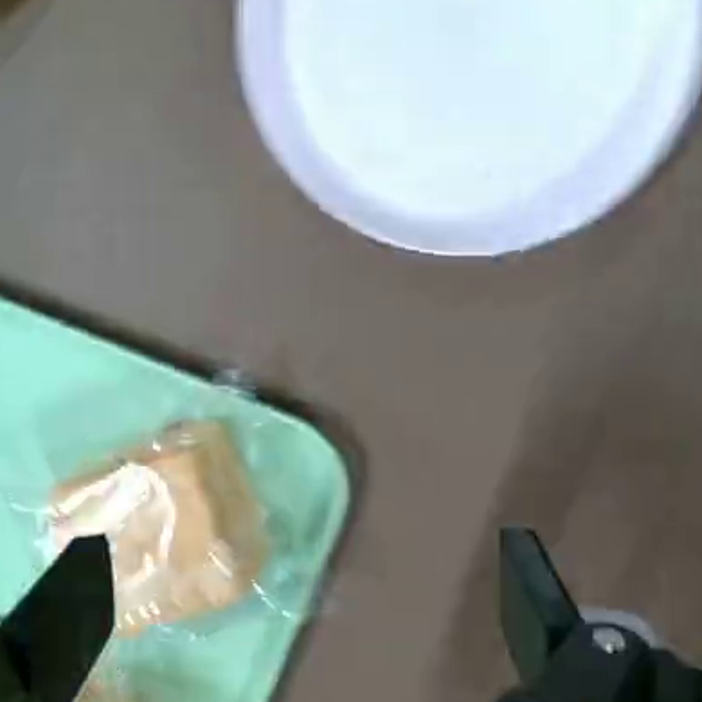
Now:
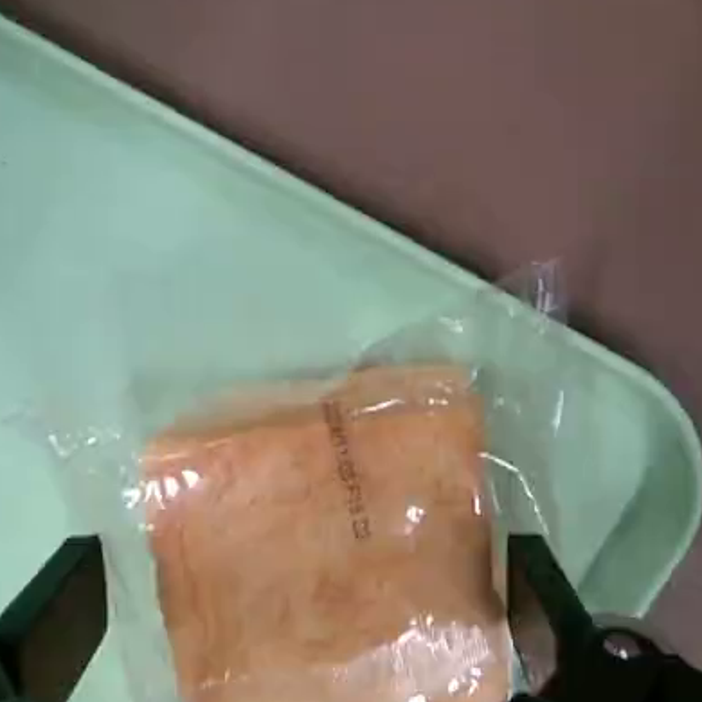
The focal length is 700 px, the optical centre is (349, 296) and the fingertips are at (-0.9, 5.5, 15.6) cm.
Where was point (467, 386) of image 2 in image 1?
[212, 432]
